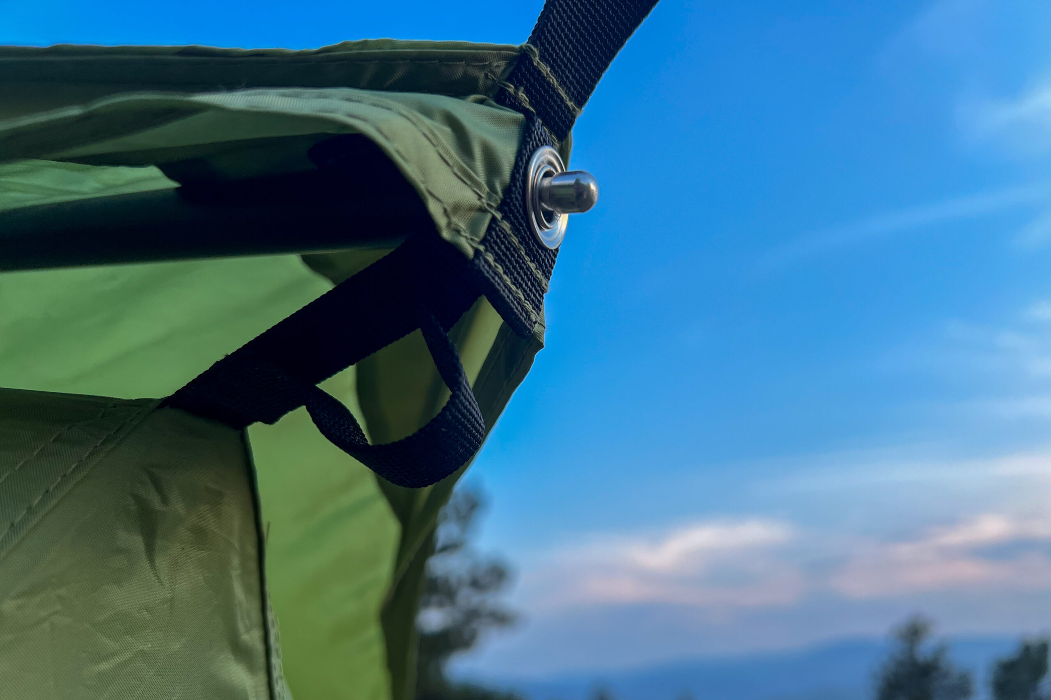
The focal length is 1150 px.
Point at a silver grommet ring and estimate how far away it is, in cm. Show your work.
Position in the image: (534, 209)
Edges: (540, 146), (549, 247)
Size in the image = √((549 - 540)² + (247 - 146)²) = 101 px
Actual size ≈ 2.0 cm
Depth = focal length × actual size / size in the image = 1150 × 2.0 / 101 = 22.8 cm
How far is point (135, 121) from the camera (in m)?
0.207
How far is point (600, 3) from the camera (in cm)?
24.2
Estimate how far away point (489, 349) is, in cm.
29.8
